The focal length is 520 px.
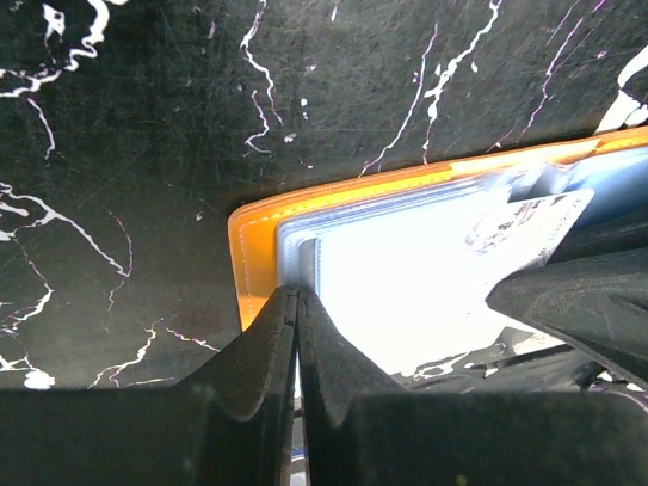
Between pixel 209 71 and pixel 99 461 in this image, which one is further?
pixel 209 71

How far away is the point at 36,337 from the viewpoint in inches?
5.43

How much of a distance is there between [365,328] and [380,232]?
53 millimetres

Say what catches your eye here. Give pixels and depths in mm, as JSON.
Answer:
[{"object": "black marbled worktop", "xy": [45, 88], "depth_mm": 81}, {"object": "flat orange leather-like card holder", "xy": [248, 244], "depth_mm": 127}]

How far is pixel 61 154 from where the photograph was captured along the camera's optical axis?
0.092 meters

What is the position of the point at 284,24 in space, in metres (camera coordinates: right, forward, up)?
(-0.007, 0.086, 0.037)

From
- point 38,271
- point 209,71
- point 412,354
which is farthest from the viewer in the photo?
point 412,354

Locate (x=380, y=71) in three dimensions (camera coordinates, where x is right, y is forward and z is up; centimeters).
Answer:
(1.1, 10.1, 3.4)

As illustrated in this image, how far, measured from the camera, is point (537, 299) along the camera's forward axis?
6.51 inches

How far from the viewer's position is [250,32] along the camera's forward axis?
0.279 ft

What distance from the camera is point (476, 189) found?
0.454 ft

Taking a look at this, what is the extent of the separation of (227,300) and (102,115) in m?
0.076

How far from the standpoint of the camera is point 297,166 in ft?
0.380

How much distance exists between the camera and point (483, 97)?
117 mm

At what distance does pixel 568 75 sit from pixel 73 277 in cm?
12.6

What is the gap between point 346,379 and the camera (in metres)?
0.082

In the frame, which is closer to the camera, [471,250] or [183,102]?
[183,102]

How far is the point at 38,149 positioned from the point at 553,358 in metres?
0.345
